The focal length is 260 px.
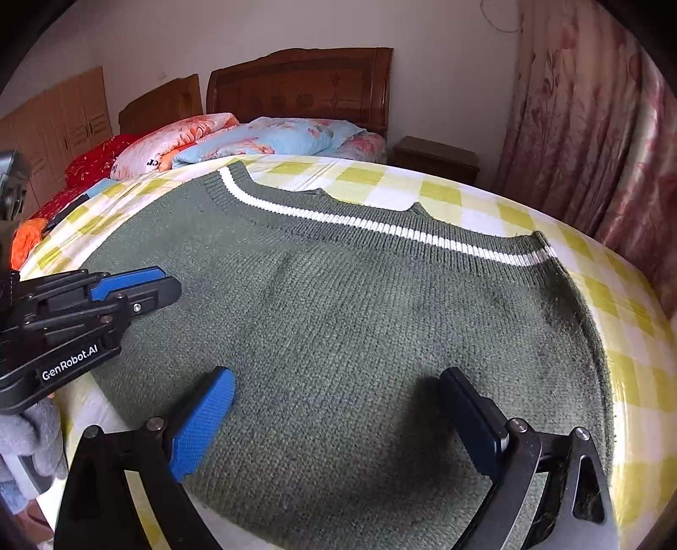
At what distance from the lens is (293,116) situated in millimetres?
1427

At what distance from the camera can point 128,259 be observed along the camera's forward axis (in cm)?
18.1

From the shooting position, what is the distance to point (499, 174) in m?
1.128

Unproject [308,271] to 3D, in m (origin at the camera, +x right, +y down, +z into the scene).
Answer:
(-0.018, -0.014, 0.160)

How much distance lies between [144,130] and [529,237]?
3.308 m

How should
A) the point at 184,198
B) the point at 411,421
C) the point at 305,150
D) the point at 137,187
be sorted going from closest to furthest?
the point at 411,421 < the point at 184,198 < the point at 137,187 < the point at 305,150

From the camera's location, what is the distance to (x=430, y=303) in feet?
0.484

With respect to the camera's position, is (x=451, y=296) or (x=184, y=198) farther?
(x=184, y=198)

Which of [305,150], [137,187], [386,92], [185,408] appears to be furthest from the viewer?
[386,92]

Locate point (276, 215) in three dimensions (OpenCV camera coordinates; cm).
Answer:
(-5.5, -7.1, 22.5)

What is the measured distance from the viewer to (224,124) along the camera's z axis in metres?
1.084

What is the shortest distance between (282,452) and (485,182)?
177.8cm

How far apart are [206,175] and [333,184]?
0.523ft

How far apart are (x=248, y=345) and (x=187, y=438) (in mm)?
64

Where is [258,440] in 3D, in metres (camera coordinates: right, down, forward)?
(-0.032, 0.060, 0.091)

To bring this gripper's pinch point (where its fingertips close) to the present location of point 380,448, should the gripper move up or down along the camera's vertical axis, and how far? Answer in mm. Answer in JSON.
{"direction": "down", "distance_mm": 25}

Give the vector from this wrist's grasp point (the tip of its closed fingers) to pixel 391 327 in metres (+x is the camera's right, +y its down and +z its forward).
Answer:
(0.027, -0.019, 0.003)

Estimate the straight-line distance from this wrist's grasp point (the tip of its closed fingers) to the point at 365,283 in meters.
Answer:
0.053

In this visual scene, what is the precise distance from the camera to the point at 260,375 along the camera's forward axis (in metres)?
0.112

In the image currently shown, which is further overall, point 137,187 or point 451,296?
point 137,187

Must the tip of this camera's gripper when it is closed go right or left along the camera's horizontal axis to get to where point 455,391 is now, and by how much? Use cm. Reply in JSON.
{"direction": "right", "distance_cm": 4.6}

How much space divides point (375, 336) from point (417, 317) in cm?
2.9

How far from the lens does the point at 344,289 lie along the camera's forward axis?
0.494ft

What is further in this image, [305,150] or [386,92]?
[386,92]

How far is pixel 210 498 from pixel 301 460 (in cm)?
4.3

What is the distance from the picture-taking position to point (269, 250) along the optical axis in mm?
182

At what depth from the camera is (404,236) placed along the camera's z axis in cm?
19.4
